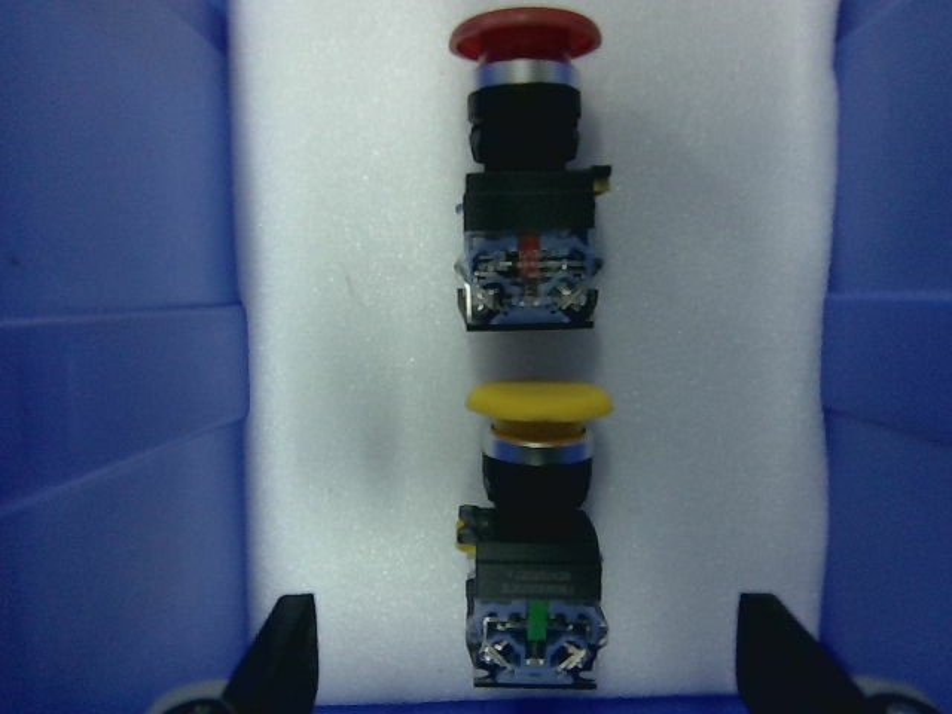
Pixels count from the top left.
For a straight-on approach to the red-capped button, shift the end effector 0.00 meters to the left and 0.13 meters up.
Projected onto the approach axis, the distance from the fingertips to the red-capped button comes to 0.02 meters.
